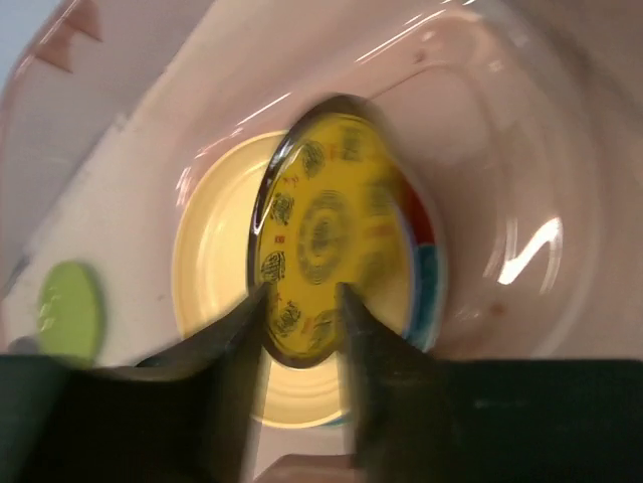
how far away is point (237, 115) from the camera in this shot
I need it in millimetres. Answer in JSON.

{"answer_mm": 379}

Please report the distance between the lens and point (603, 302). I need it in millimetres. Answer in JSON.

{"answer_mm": 215}

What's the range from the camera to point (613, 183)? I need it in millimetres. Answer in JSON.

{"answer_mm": 216}

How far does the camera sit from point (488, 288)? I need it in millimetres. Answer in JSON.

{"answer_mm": 248}

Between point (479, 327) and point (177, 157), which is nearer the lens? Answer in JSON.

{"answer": "point (479, 327)"}

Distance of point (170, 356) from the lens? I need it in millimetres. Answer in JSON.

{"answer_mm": 78}

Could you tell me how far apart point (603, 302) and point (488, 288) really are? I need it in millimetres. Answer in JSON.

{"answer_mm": 60}

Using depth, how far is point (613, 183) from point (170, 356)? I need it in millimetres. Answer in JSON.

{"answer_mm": 243}

